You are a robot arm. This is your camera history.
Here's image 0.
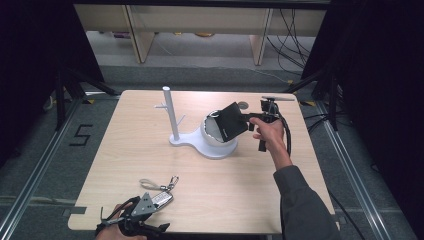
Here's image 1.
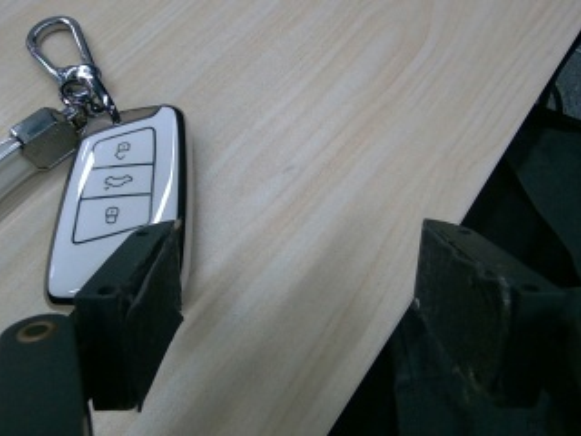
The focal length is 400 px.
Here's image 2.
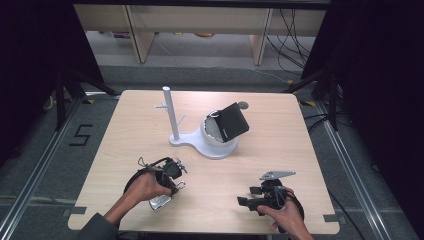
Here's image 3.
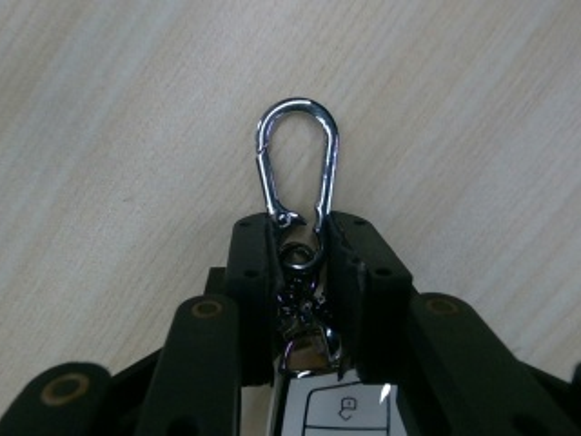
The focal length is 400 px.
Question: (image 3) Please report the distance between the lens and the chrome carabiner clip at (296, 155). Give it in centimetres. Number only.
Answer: 10.9

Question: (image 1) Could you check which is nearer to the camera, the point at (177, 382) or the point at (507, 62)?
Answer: point at (177, 382)

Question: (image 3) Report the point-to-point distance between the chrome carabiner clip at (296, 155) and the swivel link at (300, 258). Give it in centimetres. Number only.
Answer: 3.2

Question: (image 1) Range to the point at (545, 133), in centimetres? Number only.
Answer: 29.0

